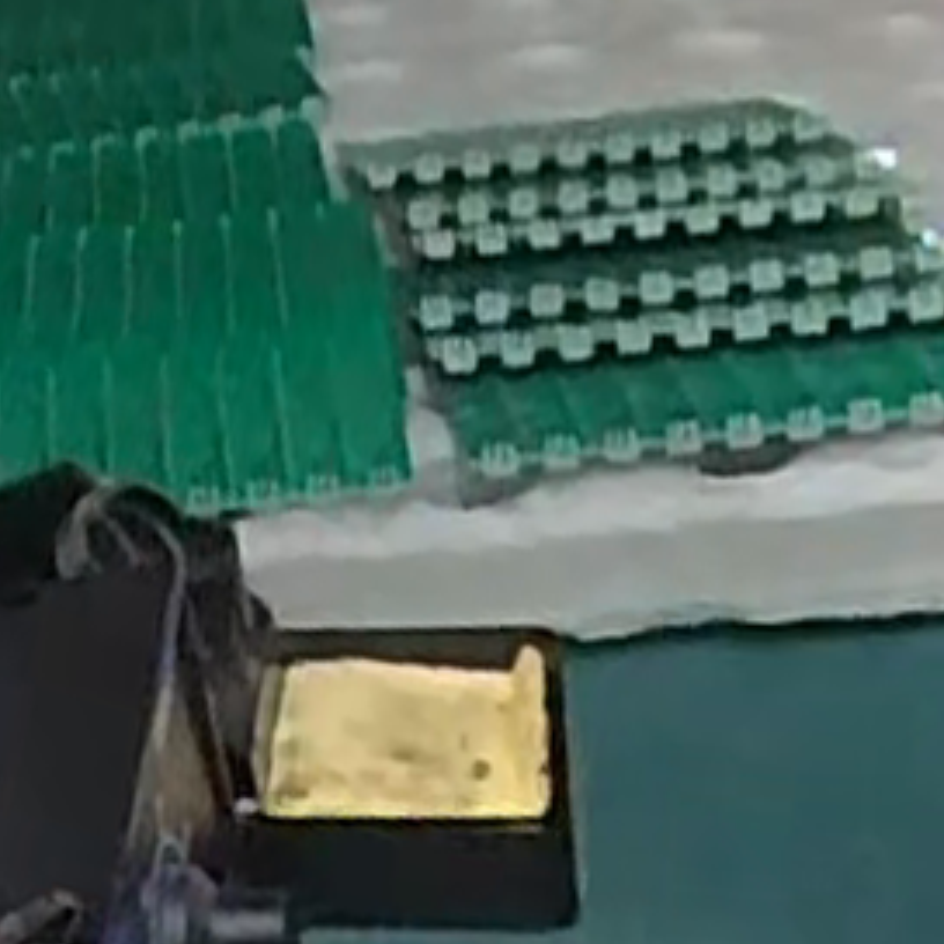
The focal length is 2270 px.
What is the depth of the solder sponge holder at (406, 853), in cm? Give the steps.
Edges: (231, 835), (574, 835)
Physical span: about 7.1 cm
Span in the image = 574 - 231 = 343 px
Distance from the camera = focal length * physical span / span in the image = 2270 * 7.1 / 343 = 47.0 cm
